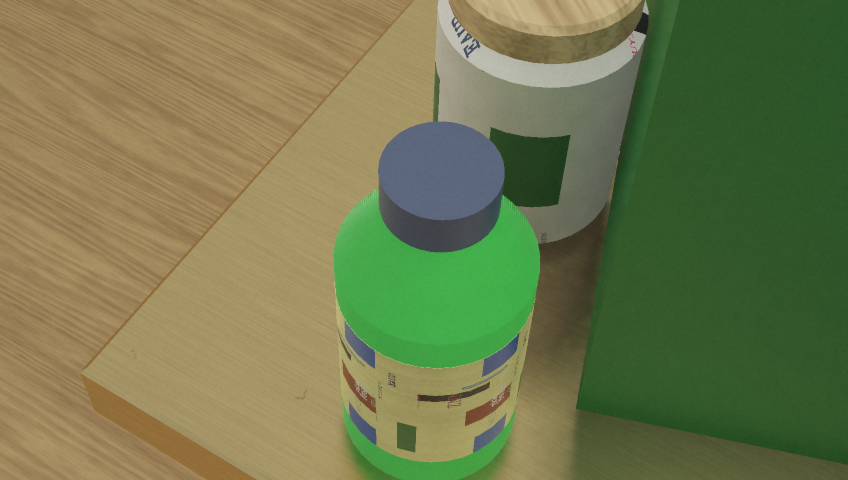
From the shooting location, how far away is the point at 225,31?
1.752 metres

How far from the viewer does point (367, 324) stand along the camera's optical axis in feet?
1.043

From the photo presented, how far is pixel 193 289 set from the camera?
0.418 metres

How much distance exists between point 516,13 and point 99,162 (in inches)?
52.67

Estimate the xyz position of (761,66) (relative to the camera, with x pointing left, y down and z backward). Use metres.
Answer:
(-0.070, -0.036, -0.263)

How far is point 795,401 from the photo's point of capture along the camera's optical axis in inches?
14.33

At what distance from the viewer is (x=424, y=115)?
46.4cm

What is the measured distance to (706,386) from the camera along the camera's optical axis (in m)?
0.368

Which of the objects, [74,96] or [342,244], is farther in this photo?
[74,96]

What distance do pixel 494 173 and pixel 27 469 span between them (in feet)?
3.886

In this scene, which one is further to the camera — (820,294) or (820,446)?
(820,446)

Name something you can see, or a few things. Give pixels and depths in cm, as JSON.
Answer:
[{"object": "bottle", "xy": [434, 306], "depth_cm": 30.9}]

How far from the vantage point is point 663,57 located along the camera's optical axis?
274 millimetres

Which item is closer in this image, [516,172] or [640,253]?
[640,253]

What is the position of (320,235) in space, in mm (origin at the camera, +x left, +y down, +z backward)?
(35, -2, -432)

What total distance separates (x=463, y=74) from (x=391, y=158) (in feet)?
0.260

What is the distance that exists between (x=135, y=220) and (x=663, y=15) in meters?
1.315

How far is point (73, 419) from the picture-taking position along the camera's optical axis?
140.1 centimetres
